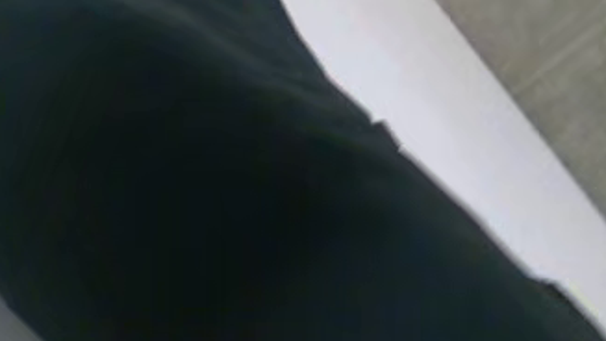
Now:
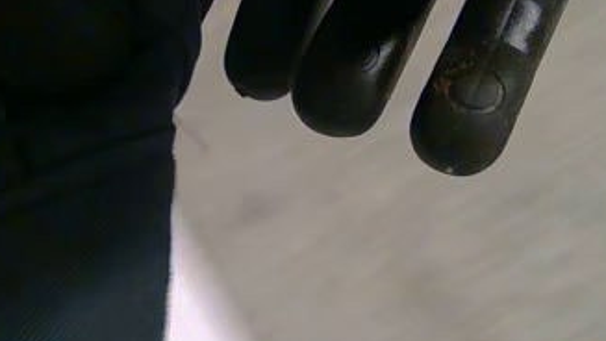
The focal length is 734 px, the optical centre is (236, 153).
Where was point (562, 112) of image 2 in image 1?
out of view
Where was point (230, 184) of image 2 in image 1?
out of view
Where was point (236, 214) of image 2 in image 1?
out of view
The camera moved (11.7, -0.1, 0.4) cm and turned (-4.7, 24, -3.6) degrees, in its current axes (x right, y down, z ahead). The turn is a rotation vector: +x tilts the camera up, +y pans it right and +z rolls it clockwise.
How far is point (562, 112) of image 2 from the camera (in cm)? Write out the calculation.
In image 1: out of view, so can't triangulate
Depth by eye: about 52.1 cm
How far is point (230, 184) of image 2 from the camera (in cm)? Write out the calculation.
In image 1: out of view, so can't triangulate
Depth by eye: about 60.5 cm
